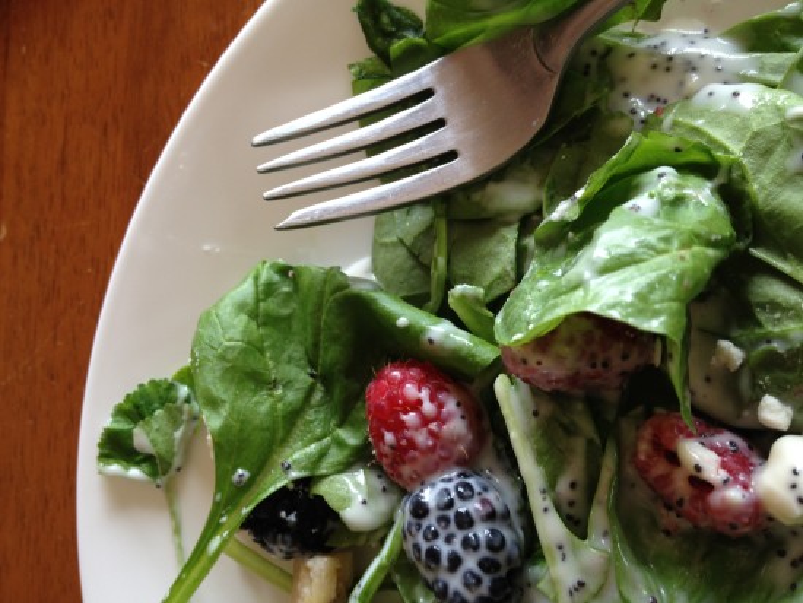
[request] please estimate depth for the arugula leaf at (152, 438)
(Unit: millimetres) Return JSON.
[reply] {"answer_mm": 288}
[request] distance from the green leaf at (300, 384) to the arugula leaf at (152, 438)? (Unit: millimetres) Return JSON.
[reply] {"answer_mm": 32}
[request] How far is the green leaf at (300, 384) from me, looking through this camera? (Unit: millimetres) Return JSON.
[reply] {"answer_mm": 282}
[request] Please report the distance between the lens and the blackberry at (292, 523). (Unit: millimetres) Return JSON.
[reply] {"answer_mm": 276}
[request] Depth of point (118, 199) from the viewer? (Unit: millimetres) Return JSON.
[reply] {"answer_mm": 330}
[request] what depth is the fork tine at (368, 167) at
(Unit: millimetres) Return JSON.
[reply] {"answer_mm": 276}
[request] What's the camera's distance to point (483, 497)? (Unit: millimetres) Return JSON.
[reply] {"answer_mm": 259}
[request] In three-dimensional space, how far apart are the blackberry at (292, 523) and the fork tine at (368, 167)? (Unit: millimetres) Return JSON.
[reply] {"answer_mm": 68}
